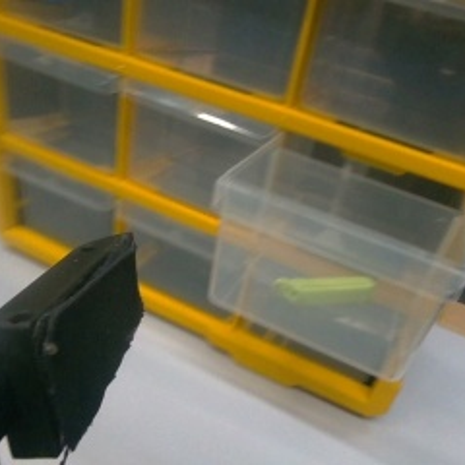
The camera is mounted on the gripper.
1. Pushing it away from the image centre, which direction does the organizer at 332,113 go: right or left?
right
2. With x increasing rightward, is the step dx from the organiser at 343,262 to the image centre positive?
no
